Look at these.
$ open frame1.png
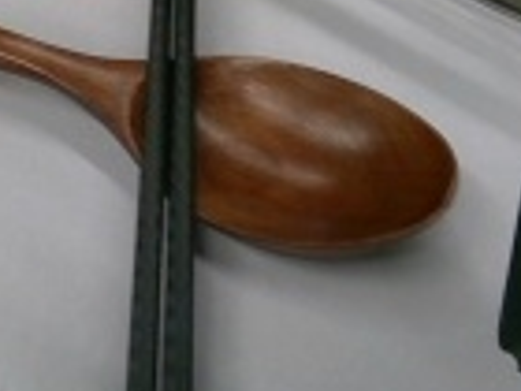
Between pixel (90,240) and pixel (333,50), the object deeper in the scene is pixel (333,50).
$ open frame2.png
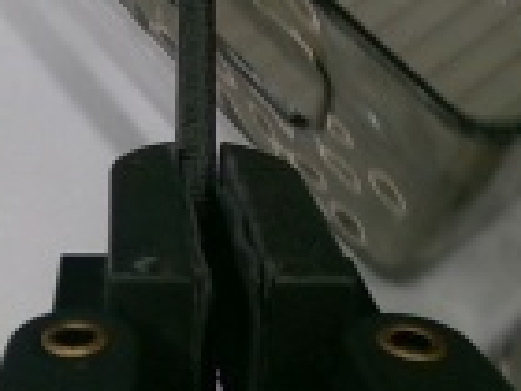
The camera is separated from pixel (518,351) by seven inches.
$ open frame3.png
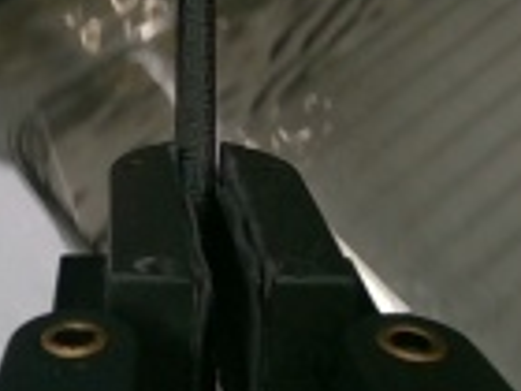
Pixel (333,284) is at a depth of three inches.
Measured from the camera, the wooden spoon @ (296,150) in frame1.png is six inches away.
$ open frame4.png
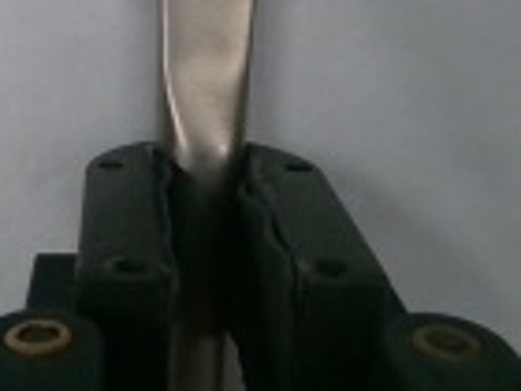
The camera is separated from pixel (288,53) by four inches.
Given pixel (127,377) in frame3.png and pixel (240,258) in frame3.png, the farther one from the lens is pixel (240,258) in frame3.png.
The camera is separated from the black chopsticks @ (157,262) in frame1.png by six inches.
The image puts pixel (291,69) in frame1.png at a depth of seven inches.
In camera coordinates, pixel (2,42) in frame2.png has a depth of nine inches.
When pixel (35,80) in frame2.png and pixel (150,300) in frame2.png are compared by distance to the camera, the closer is pixel (150,300) in frame2.png.
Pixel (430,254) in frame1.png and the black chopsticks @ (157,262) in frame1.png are two inches apart.
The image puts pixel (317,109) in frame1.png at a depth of seven inches.
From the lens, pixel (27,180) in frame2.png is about eight inches away.
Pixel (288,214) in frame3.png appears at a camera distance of three inches.
